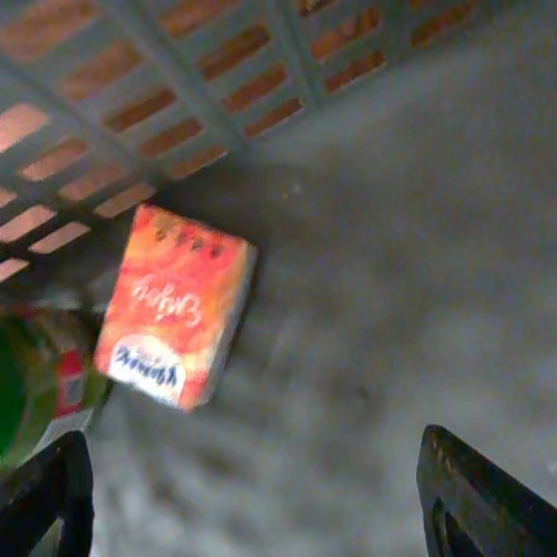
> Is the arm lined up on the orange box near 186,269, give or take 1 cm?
no
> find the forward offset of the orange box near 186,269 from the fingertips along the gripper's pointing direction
4.5 in
